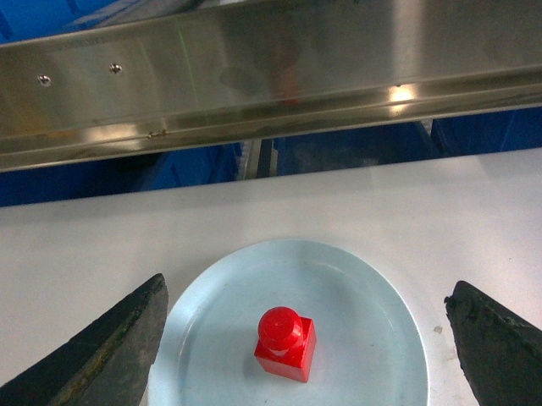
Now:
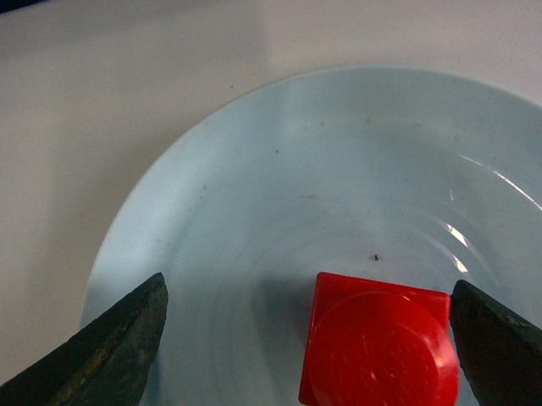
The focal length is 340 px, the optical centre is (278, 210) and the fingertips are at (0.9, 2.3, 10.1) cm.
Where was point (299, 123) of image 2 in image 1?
[274, 260]
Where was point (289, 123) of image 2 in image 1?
[269, 259]
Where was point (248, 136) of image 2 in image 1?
[250, 263]
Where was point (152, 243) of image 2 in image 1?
[197, 307]
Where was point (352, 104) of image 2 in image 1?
[298, 254]
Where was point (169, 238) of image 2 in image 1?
[205, 306]
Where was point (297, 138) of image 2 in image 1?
[272, 266]
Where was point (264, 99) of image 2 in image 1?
[259, 247]
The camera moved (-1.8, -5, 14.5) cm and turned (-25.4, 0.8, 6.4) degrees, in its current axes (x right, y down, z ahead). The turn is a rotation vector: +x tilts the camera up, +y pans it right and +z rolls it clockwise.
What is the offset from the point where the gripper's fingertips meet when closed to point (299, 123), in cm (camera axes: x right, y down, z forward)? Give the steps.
Same point in image 1: (274, 260)
Lens distortion: small
Without the rotation = (274, 260) rotated by (25.4, -0.8, -6.4) degrees = (266, 107)
Shift in x = 266 - 299 = -33 px
Pixels from centre = 266 - 278 = -12 px
Depth = (focal length × move right - pixels from centre × move ahead) / shift = (340 × (-1.8) - (-12) × 14.5) / (-33) = (-612 - (-174)) / (-33) = -438 / (-33) = 13.3 cm
Right of the camera = (x - centre x) × depth / focal length = (299 - 278) × 13.3 / 340 = 0.8 cm
Down from the camera = (y - centre y) × depth / focal length = (123 - 210) × 13.3 / 340 = -3.4 cm
Offset = (right, down, depth) - fingertips = (0.8, -3.4, 13.3) - (0.9, 2.3, 10.1) = (-0.1, -5.7, 3.2) cm
Is that point where the fingertips would close? no
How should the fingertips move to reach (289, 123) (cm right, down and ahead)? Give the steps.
Same point in image 1: (269, 259)
Lens distortion: small
Without the rotation = (269, 259) rotated by (25.4, -0.8, -6.4) degrees = (261, 106)
Shift in x = 261 - 289 = -28 px
Pixels from centre = 261 - 278 = -17 px
Depth = (focal length × move right - pixels from centre × move ahead) / shift = (340 × (-1.8) - (-17) × 14.5) / (-28) = (-612 - (-246.5)) / (-28) = -365.5 / (-28) = 13.1 cm
Right of the camera = (x - centre x) × depth / focal length = (289 - 278) × 13.1 / 340 = 0.4 cm
Down from the camera = (y - centre y) × depth / focal length = (123 - 210) × 13.1 / 340 = -3.4 cm
Offset = (right, down, depth) - fingertips = (0.4, -3.4, 13.1) - (0.9, 2.3, 10.1) = (-0.5, -5.7, 3.0) cm
Is that point where the fingertips would close? no
